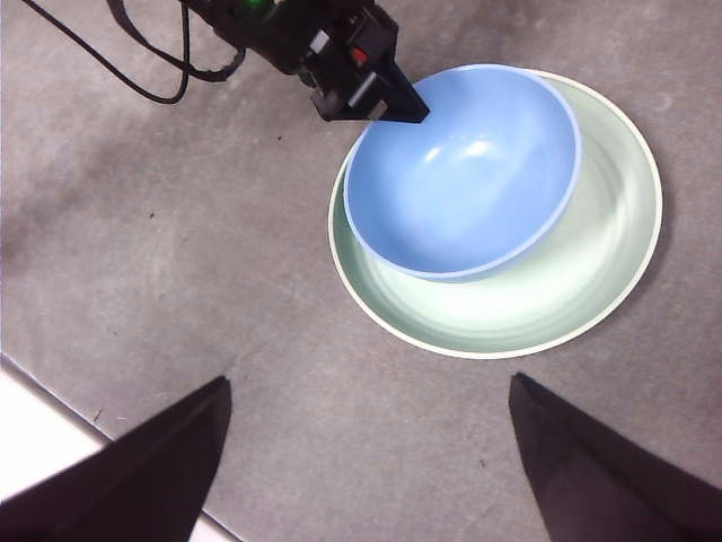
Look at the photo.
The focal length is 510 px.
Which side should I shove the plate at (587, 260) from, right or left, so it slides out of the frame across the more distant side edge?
Right
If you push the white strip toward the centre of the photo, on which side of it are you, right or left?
Left
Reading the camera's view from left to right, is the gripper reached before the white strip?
No
